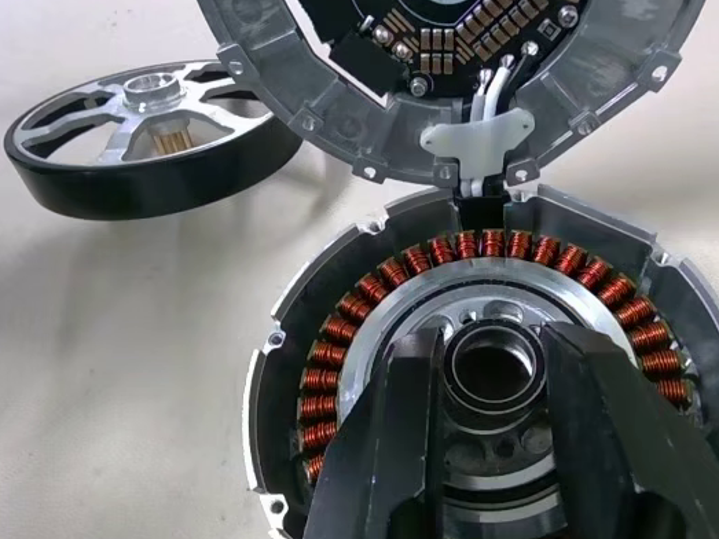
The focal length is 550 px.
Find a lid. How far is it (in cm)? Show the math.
Position in the image: (443, 70)
Edges: (233, 74), (672, 74)
Apparent size = 672 - 233 = 439 px
Physical size ≈ 8.1 cm
Depth = focal length · physical size / apparent size = 550 · 8.1 / 439 = 10.1 cm
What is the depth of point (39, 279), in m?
0.161
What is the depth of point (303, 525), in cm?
9.6
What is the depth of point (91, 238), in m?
0.168
